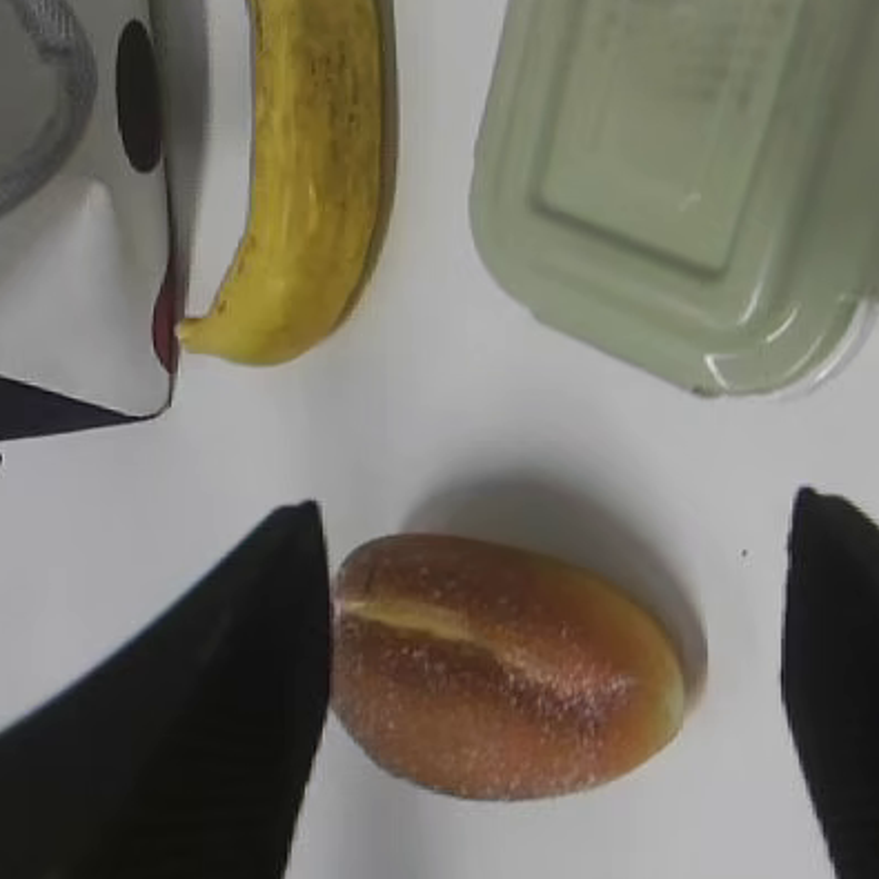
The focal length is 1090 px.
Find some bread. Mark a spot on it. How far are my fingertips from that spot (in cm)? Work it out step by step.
Where the fingertips would meet: at (552, 578), depth ≈ 12.1 cm
Bread: at (506, 666), depth ≈ 27.7 cm
Forward = object depth − fingertip depth = 27.7 − 12.1 = 15.6 cm
Right of the fingertips ≈ -1.3 cm
Down from the fingertips ≈ 5.5 cm
Total distance = √(forward² + right² + down²) = √(15.6² + (-1.3)² + 5.5²) = 16.6 cm
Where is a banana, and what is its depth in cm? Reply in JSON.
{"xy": [314, 103], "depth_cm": 33.3}
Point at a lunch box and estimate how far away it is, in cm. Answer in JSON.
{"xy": [737, 103], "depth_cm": 21.5}
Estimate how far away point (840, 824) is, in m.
0.102
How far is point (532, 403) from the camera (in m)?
0.331
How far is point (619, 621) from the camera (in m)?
0.286
